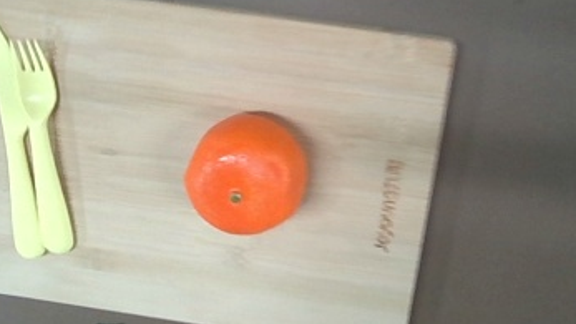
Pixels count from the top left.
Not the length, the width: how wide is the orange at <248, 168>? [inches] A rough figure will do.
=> 3 inches
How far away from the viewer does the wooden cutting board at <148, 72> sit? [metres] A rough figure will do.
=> 0.43 metres
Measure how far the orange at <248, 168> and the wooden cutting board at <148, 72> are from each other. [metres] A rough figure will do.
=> 0.10 metres
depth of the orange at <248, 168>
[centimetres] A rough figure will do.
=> 39 centimetres
